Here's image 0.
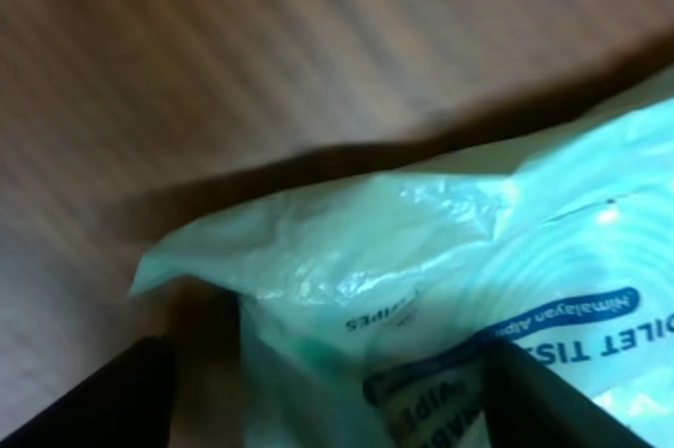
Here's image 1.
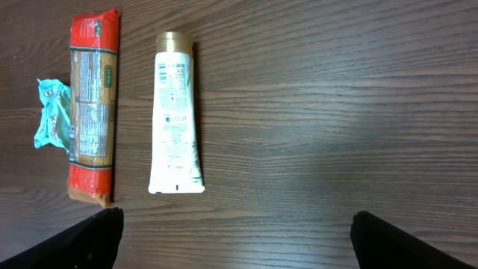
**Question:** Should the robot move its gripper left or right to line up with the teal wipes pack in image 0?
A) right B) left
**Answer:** A

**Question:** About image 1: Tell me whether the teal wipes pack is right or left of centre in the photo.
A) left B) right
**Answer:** A

